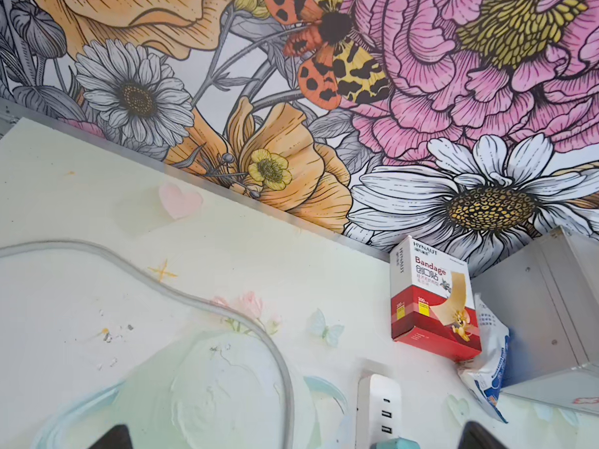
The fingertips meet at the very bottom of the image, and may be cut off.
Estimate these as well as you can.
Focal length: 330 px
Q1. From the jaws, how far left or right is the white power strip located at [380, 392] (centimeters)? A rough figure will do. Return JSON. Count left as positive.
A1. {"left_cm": -9}

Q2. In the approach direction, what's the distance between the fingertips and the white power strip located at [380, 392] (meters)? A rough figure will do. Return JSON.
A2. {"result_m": 0.20}

